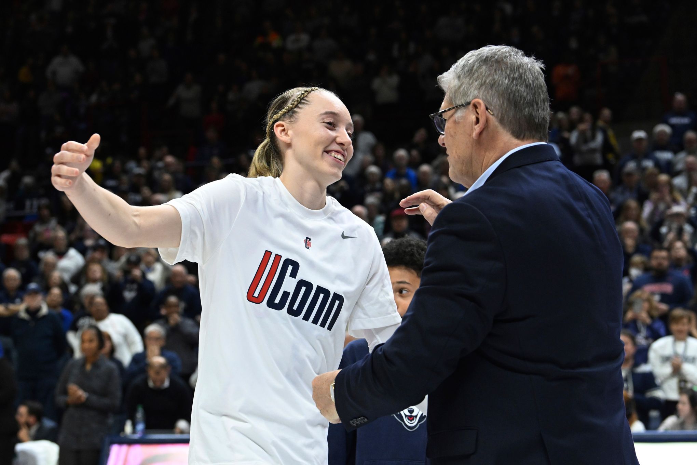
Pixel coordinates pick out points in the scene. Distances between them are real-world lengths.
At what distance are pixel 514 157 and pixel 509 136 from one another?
75mm

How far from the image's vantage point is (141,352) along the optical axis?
9781mm

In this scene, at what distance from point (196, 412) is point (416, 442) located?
1203 millimetres

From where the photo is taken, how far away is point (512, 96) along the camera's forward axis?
2.47 m

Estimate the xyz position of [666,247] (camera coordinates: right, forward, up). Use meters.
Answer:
(3.72, 9.77, -0.18)

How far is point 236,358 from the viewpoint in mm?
2848

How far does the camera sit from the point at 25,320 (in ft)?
34.9

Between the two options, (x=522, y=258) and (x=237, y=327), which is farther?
(x=237, y=327)

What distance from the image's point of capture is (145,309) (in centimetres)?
1126

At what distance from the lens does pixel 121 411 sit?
367 inches

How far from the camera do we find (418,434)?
3.71 meters

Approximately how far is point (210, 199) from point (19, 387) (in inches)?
339

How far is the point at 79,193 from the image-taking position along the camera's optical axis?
2492 mm

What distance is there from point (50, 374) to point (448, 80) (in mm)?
9063

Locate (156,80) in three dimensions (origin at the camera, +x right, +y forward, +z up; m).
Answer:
(-4.30, 18.73, 3.41)

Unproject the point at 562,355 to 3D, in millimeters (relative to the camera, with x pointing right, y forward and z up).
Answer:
(578, 2258, -331)

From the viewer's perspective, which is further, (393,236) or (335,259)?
(393,236)

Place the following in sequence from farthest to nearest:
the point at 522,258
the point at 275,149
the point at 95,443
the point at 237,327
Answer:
the point at 95,443
the point at 275,149
the point at 237,327
the point at 522,258

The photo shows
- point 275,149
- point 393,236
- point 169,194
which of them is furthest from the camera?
point 169,194

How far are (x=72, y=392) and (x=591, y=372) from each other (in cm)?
747

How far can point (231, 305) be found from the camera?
290cm

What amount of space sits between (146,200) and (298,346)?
11526mm

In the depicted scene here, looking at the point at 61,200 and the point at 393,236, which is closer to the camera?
the point at 393,236
